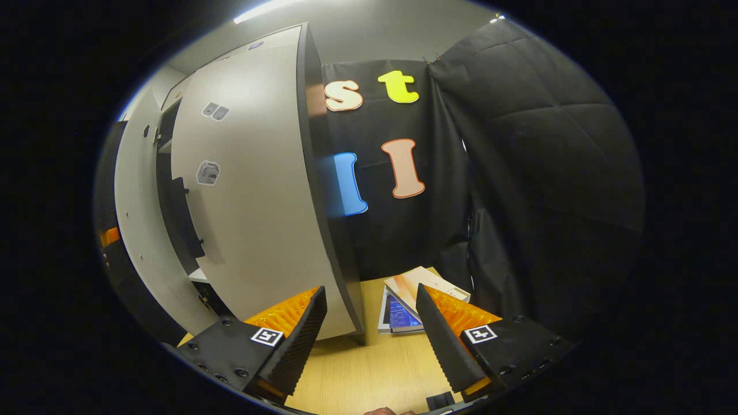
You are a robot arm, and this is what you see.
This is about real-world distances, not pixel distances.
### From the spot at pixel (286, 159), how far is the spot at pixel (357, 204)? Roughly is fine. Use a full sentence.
Between the spot at pixel (286, 159) and the spot at pixel (357, 204), the distance is 49 centimetres.

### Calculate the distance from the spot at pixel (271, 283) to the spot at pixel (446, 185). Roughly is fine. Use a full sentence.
The straight-line distance between the spot at pixel (271, 283) and the spot at pixel (446, 185) is 84 centimetres.

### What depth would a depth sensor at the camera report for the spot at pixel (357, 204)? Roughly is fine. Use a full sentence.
The distance from the camera to the spot at pixel (357, 204) is 73 centimetres.

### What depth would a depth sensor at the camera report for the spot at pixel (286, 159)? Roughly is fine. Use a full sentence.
The spot at pixel (286, 159) appears at a camera distance of 26 centimetres.

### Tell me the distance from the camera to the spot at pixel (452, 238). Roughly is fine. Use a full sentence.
The spot at pixel (452, 238) lies at roughly 87 centimetres from the camera.

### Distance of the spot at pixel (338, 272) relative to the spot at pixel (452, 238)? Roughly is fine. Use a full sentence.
In the real scene, the spot at pixel (452, 238) and the spot at pixel (338, 272) are separated by 73 centimetres, point to point.

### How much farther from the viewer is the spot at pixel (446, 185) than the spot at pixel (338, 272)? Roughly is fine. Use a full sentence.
The difference in camera distance, the spot at pixel (446, 185) minus the spot at pixel (338, 272), is 52 centimetres.

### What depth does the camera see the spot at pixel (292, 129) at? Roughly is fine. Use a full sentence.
The distance from the camera to the spot at pixel (292, 129) comes out to 25 centimetres.

